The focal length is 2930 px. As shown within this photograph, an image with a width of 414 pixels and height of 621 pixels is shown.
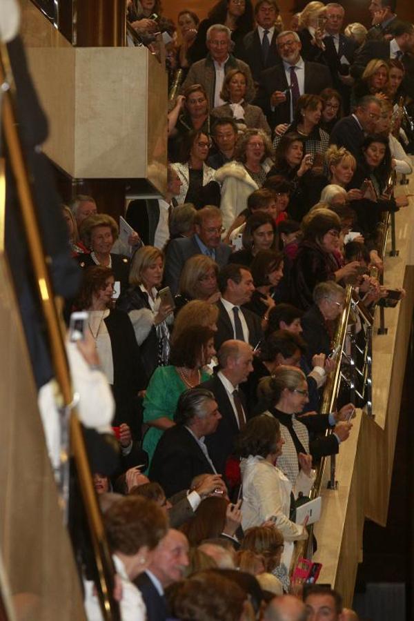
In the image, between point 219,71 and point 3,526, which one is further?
point 219,71

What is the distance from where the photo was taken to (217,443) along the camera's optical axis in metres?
14.7

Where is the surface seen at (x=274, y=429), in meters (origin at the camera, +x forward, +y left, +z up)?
(13.65, -0.31, -0.55)

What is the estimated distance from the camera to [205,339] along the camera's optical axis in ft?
48.9

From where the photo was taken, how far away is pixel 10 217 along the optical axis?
6.43 meters

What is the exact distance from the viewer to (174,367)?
15.0m

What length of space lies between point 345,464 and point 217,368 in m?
2.75

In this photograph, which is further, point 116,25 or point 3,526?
point 116,25

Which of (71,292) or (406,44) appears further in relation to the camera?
(406,44)

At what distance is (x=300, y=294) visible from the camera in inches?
749

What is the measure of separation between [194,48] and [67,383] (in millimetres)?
23264

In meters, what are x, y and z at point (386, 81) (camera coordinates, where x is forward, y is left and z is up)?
(27.59, -1.69, 2.15)

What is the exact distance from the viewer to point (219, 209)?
68.8ft

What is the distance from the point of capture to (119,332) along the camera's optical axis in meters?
15.0

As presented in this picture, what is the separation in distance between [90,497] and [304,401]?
8.07 metres

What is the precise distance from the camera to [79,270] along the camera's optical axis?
21.7 ft

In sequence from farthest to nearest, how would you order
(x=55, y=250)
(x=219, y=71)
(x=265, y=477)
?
(x=219, y=71) → (x=265, y=477) → (x=55, y=250)

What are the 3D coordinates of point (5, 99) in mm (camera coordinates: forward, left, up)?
(6383, 440, 461)

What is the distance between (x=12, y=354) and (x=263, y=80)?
2079cm

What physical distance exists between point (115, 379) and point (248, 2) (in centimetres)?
1692

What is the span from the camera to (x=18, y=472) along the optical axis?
7.07m

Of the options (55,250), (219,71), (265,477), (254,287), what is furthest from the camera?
(219,71)

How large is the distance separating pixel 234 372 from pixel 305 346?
5.87 ft
